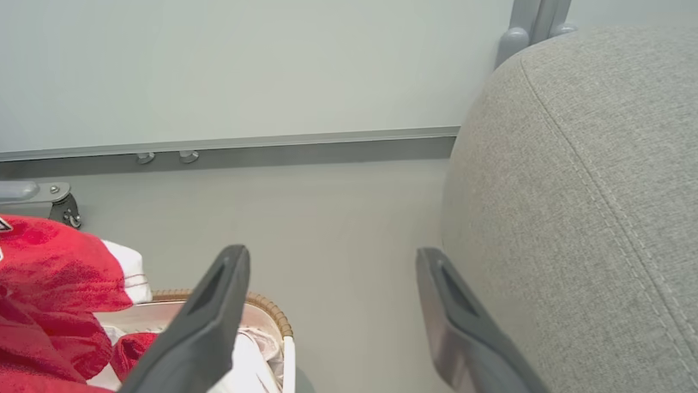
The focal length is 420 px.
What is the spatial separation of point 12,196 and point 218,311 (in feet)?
2.601

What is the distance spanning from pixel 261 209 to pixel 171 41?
29.5cm

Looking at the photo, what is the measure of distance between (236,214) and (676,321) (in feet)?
2.042

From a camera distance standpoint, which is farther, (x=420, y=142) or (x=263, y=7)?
(x=420, y=142)

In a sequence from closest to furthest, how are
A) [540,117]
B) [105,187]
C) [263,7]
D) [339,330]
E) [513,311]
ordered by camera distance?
[513,311] → [540,117] → [339,330] → [263,7] → [105,187]

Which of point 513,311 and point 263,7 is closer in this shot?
point 513,311

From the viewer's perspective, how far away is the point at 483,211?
1.110ft

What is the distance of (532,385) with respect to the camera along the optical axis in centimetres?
7.0

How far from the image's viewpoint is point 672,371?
6.93 inches

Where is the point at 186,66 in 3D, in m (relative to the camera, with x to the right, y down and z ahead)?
(-0.254, -0.203, 0.655)

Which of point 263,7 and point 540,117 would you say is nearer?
point 540,117

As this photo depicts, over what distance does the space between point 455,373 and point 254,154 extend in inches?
31.11

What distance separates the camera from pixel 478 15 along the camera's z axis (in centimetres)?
61.6

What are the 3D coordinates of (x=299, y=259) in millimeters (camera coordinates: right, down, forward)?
(-74, 97, 630)

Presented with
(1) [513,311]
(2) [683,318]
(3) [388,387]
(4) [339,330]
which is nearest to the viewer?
(2) [683,318]

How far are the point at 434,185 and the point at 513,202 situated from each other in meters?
0.436

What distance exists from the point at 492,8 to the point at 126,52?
54.0 centimetres

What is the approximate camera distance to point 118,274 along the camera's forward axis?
0.748 feet

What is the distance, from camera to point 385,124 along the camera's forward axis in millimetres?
730

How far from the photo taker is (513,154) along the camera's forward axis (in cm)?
31.8

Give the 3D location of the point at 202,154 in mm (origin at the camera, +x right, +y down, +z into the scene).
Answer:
(-297, -85, 846)

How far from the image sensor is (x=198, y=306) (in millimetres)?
85

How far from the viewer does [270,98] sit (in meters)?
0.694
